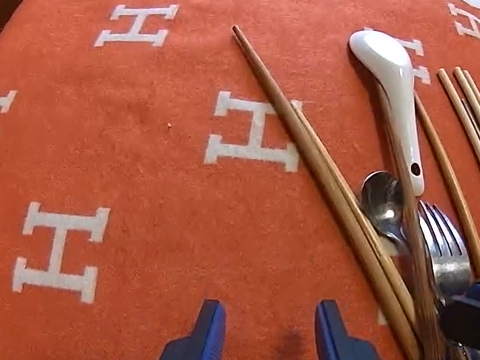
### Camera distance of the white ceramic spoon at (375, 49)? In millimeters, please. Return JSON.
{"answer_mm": 201}

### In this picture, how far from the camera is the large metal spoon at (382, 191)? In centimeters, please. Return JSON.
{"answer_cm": 17.1}

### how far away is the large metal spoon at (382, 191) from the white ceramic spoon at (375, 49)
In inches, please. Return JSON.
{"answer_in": 3.8}

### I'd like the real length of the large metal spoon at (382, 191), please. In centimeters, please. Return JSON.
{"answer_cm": 3.3}

